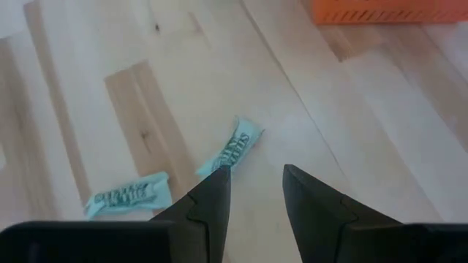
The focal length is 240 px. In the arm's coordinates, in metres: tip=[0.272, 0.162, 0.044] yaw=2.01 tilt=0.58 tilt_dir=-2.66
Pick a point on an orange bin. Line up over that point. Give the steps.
Orange bin: at (332, 11)
Where the gripper would land: (252, 179)
Offset right in the image ~ 0.061 m
Offset up in the image ~ 0.123 m
Image right, in the arm's axes = (cos(yaw), sin(yaw)) = (cos(2.01), sin(2.01)) = (-0.425, 0.905)
Image up, in the arm's axes = (-sin(yaw), cos(yaw)) = (-0.905, -0.425)
Move = offset right * image right + offset up * image up = 0.061 * (-0.425, 0.905) + 0.123 * (-0.905, -0.425) = (-0.137, 0.003) m
Target = tip + move = (0.272, 0.162) + (-0.137, 0.003) = (0.135, 0.165) m
Distance to move = sqrt((-0.137)**2 + 0.003**2) = 0.137 m
Lined up already (within 0.02 m)? 0.137 >= 0.02, so no
